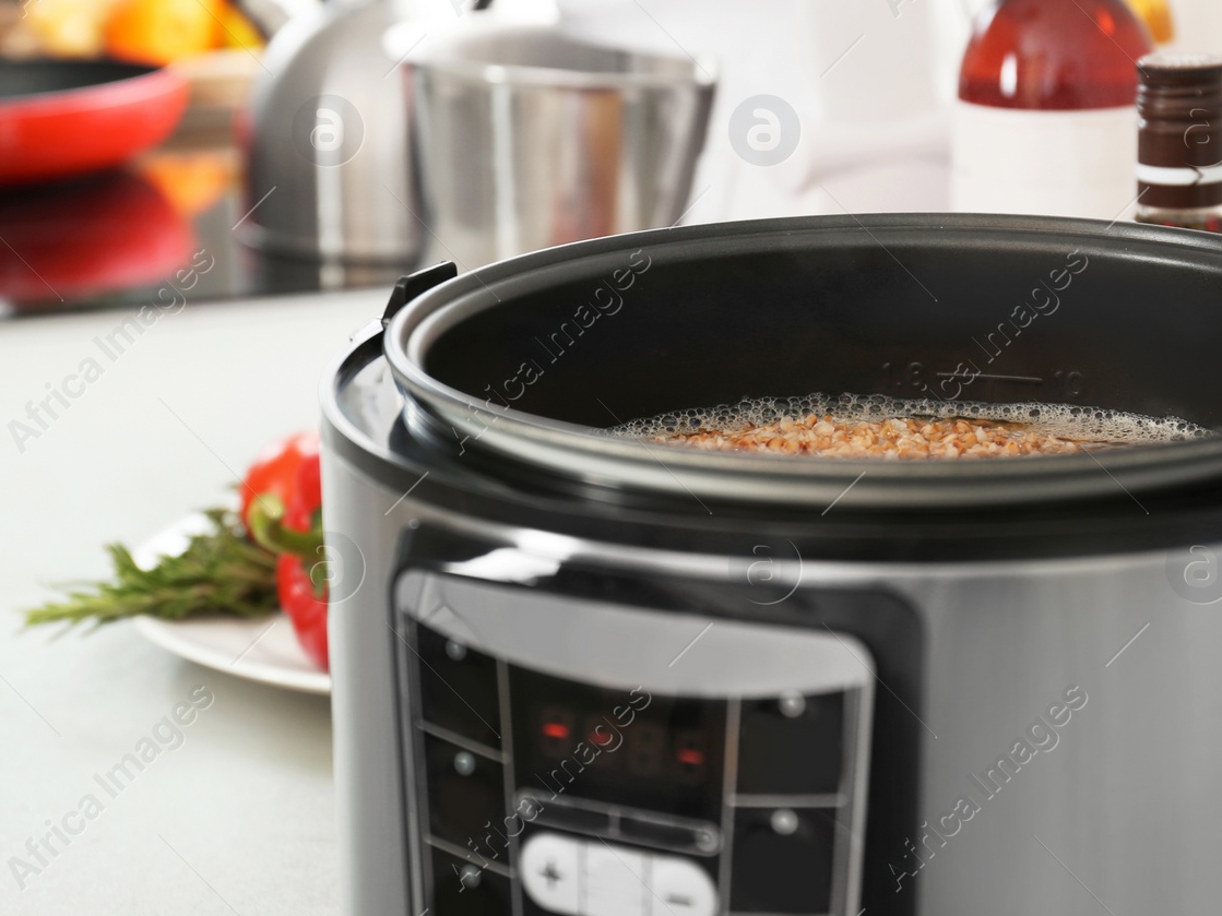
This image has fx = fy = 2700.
closer one (the rosemary sprig @ (186,579), point (402,573)): point (402,573)
camera range to the stainless steel kettle @ (342,84): 158.8 cm
lens-to-white plate @ (228,632) distance: 101.3 cm
point (668,487) distance from viewpoint: 70.6 cm
point (855,527) camera distance: 69.5 cm
point (709,164) camera distance: 135.0 cm
